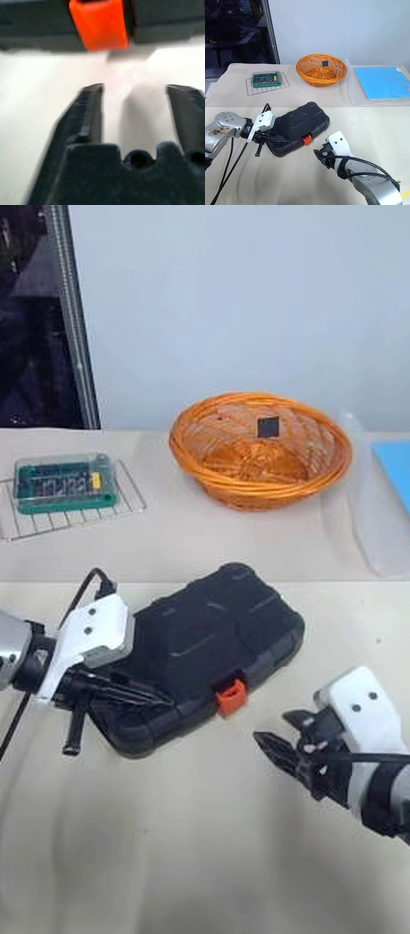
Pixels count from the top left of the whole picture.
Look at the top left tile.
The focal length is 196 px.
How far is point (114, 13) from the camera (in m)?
0.095
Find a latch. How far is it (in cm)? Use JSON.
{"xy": [100, 20], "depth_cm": 9.7}
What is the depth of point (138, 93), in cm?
12.4
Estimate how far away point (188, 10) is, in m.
0.104
